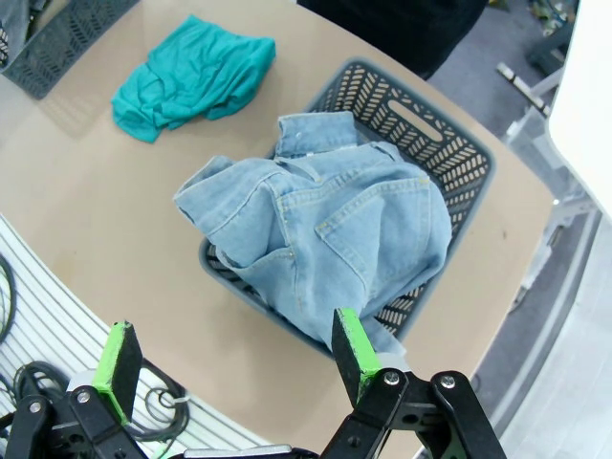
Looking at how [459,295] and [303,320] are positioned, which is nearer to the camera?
[303,320]

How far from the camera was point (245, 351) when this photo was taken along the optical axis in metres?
0.44

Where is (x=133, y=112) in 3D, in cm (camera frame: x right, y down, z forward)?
(-24.8, -17.9, 43.5)

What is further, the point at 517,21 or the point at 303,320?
the point at 517,21

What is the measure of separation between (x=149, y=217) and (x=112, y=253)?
7.6 centimetres

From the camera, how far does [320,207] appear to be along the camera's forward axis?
0.984 feet

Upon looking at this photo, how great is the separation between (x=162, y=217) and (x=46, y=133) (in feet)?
0.91

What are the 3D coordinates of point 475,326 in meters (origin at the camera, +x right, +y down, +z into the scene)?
(0.253, 0.134, 0.467)

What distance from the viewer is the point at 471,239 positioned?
48.4cm

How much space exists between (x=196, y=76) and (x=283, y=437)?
0.53m

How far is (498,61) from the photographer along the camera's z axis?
5.137 ft

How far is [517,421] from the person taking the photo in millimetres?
1222

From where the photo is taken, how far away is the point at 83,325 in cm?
54.9

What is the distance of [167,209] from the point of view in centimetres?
45.3

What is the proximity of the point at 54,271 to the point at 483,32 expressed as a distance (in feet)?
7.24

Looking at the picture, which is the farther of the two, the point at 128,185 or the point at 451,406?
the point at 128,185

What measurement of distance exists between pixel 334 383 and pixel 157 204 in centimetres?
34.7

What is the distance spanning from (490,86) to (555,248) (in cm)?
90.3

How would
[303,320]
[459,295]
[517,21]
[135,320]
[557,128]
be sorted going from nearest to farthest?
[303,320]
[135,320]
[459,295]
[557,128]
[517,21]

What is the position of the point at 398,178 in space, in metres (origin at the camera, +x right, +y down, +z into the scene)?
(0.089, -0.057, 0.326)

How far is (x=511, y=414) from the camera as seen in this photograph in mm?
1279

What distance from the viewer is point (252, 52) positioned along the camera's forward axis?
451mm

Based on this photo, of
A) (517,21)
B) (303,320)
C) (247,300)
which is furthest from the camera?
(517,21)
